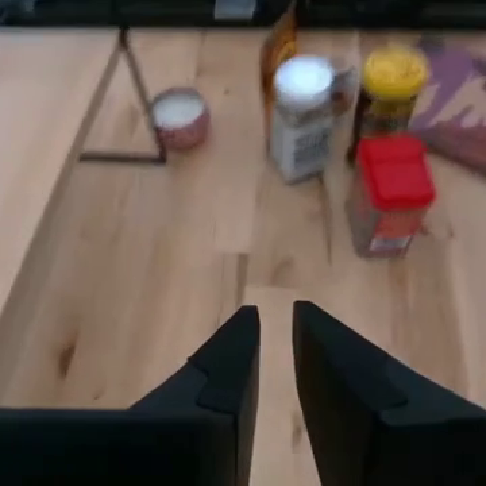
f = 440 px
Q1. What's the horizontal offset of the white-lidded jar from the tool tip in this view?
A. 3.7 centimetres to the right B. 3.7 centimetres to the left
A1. A. 3.7 centimetres to the right

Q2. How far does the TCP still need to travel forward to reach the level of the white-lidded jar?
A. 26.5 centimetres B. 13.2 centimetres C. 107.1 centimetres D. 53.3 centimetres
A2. A. 26.5 centimetres

